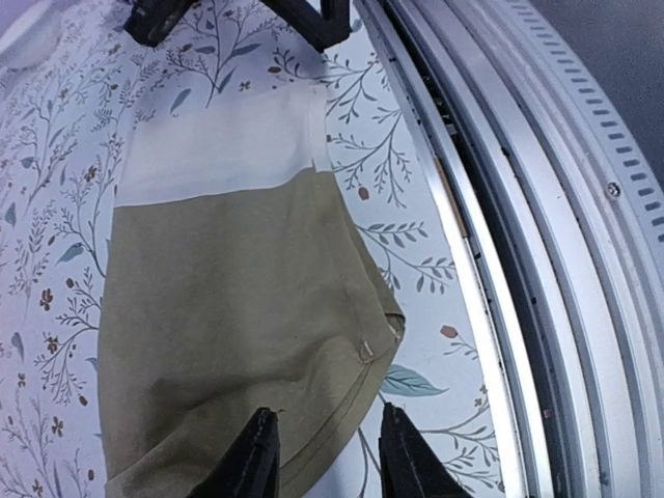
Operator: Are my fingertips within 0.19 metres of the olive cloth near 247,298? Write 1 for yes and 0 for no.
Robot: 1
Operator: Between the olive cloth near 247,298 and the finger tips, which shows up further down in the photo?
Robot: the finger tips
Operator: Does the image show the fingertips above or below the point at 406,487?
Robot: above
